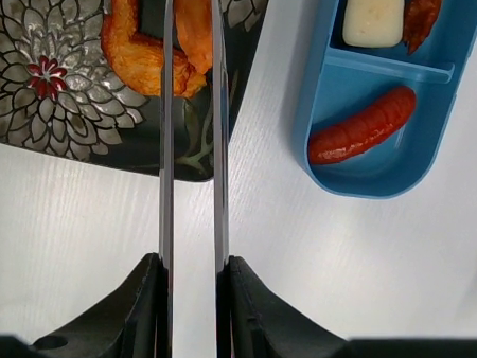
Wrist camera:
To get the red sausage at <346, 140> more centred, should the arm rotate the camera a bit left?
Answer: No.
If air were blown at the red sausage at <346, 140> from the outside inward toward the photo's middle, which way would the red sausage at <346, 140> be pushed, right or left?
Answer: Left.
